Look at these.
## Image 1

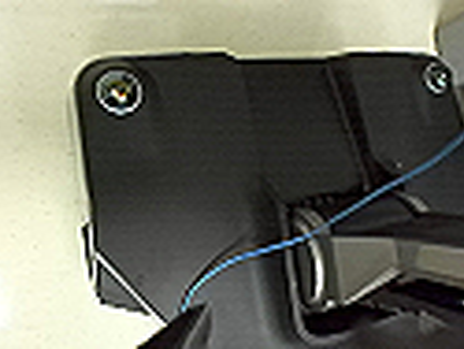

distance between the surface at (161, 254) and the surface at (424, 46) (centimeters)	99.3
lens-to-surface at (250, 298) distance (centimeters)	42.0
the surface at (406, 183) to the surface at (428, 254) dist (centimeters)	28.3
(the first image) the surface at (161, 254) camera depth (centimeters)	41.6
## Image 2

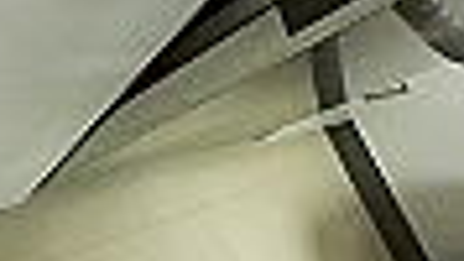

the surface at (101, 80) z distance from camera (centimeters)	49.2
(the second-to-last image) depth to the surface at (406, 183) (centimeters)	53.0
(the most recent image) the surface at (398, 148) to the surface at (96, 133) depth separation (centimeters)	87.7
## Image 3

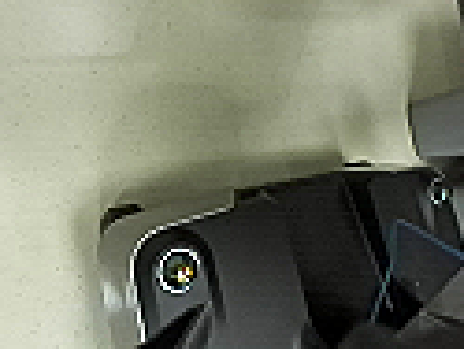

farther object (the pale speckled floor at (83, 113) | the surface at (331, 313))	pale speckled floor at (83, 113)
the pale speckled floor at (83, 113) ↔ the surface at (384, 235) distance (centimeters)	59.9
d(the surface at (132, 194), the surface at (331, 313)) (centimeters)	42.8
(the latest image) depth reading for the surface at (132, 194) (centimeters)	68.0
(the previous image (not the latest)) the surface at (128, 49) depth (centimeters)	44.6
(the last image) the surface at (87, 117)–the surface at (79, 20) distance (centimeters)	19.2
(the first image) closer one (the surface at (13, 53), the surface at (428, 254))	surface at (428, 254)
